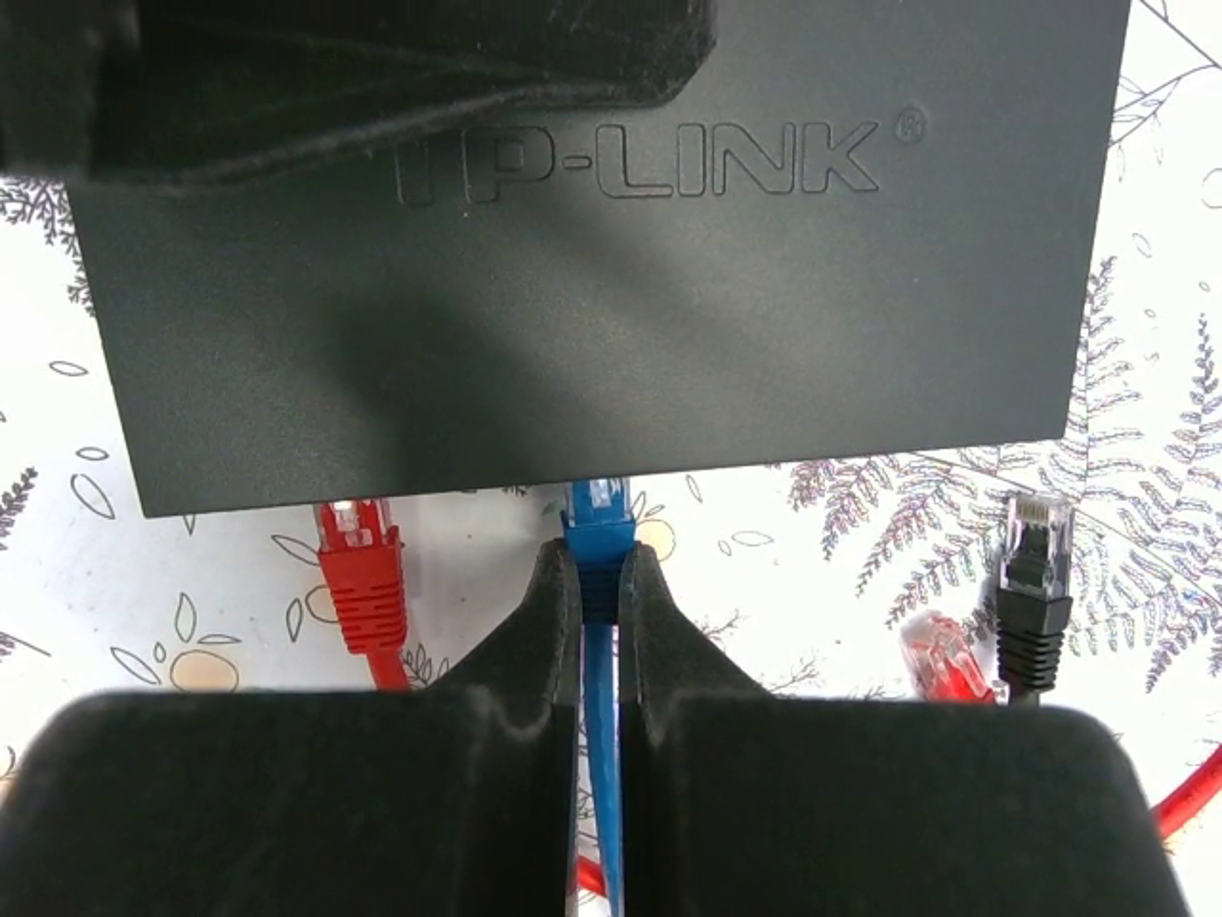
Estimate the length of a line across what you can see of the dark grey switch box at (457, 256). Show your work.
Actual size: about 15.2 cm
Edge pixels: (94, 288), (1096, 200)
Apparent size = sqrt((1096 - 94)^2 + (288 - 200)^2) = 1006 px
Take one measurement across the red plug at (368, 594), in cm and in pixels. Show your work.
Actual size: about 1.3 cm
Edge pixels: (333, 599), (403, 591)
Apparent size = sqrt((403 - 333)^2 + (599 - 591)^2) = 70 px
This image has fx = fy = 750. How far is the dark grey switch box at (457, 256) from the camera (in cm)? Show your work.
Depth = focal length * actual size / apparent size = 750 * 15.2 / 1006 = 11.3 cm
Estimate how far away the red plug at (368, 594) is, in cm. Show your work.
Depth = focal length * actual size / apparent size = 750 * 1.3 / 70 = 13.9 cm
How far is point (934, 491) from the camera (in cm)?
16.5
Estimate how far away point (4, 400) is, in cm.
12.9
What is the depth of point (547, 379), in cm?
11.7
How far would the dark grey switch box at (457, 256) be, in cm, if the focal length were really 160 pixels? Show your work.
Depth = focal length * actual size / apparent size = 160 * 15.2 / 1006 = 2.4 cm
